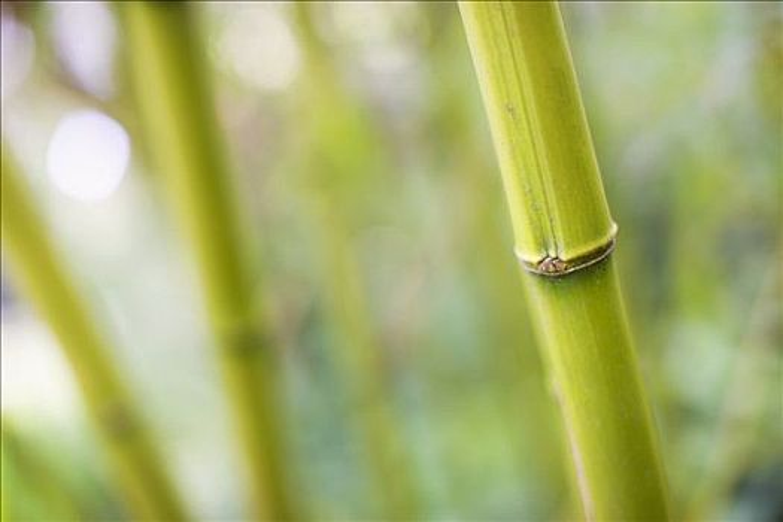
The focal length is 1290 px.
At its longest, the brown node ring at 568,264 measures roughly 0.034 m.
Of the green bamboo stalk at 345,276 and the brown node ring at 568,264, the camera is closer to the brown node ring.
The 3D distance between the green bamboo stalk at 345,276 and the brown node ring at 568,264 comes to 0.377 m.
